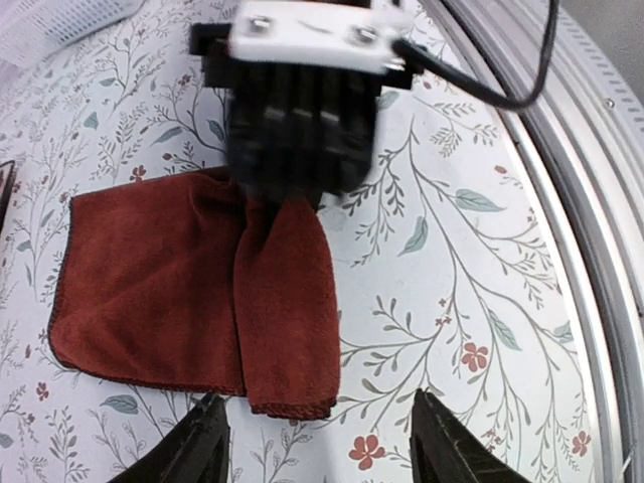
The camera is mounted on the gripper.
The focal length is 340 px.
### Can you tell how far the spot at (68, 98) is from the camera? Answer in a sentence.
The camera sees the spot at (68, 98) at a depth of 32.2 centimeters.

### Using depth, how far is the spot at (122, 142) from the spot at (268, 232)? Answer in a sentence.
In the real scene, the spot at (122, 142) and the spot at (268, 232) are separated by 19.4 centimeters, point to point.

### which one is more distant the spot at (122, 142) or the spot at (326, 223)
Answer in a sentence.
In this photo, of the spot at (122, 142) and the spot at (326, 223), the more distant one is the spot at (122, 142).

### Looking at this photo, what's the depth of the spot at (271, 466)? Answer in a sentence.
The spot at (271, 466) appears at a camera distance of 16.0 centimeters.

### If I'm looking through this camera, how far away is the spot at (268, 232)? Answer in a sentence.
The camera sees the spot at (268, 232) at a depth of 17.8 centimeters.

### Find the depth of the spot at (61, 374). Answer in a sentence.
From where the picture was taken, the spot at (61, 374) is about 19.6 centimeters away.

